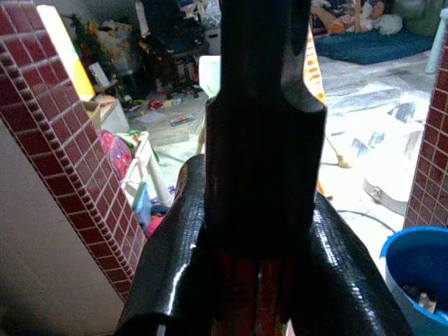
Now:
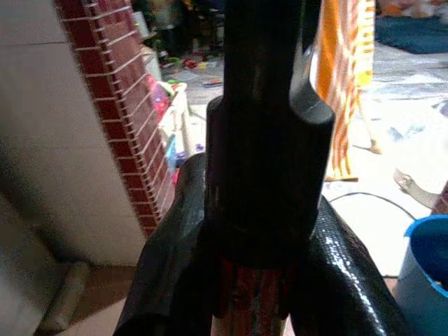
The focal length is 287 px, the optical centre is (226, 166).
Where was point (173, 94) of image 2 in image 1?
[135, 145]
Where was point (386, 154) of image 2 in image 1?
[355, 167]
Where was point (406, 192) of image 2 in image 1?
[379, 203]
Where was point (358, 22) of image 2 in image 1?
hidden
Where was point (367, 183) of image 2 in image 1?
[342, 199]
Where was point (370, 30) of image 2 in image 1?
[313, 58]
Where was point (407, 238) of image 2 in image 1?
[384, 259]
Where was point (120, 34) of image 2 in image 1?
[63, 109]
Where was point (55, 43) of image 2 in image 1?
out of view
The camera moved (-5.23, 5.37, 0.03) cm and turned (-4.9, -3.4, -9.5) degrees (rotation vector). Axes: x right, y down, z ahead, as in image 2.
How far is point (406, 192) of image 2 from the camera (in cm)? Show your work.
In image 1: (379, 203)
Lens distortion: small
Without the rotation = (379, 203) rotated by (4.9, 3.4, 9.5) degrees = (393, 206)
Disparity in y = 206 − 192 = 14 px
Pixels from centre = 206 − 166 = 40 px
Depth = (focal length × move down − pixels from centre × move ahead) ÷ disparity = (287 × 5.37 − 40 × 0.03) ÷ 14 = (1541.19 − 1.2) ÷ 14 = 1539.99 ÷ 14 = 110.0 cm
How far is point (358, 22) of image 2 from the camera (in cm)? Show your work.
In image 1: hidden, so can't triangulate
Estimated depth ≈ 95.5 cm
